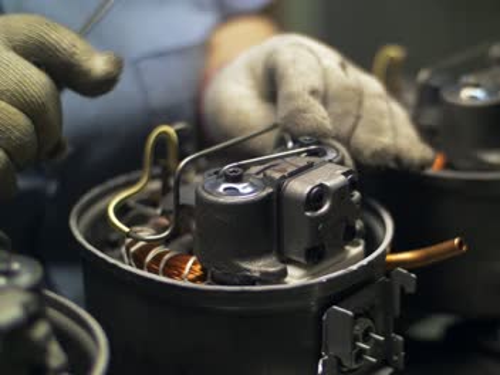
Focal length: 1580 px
**Question:** how long the metal rim of casing near [232, 291] in real life
Answer in centimeters.
**Answer:** roughly 16.3 cm

**Question:** Distance of the copper tube near [426, 254] relative to the white knitted work glove near [311, 102] (centimeters)?
**Answer:** roughly 10.6 cm

**Question:** In the real world, how wide is the copper tube near [426, 254] (centimeters)?
**Answer:** roughly 1.0 cm

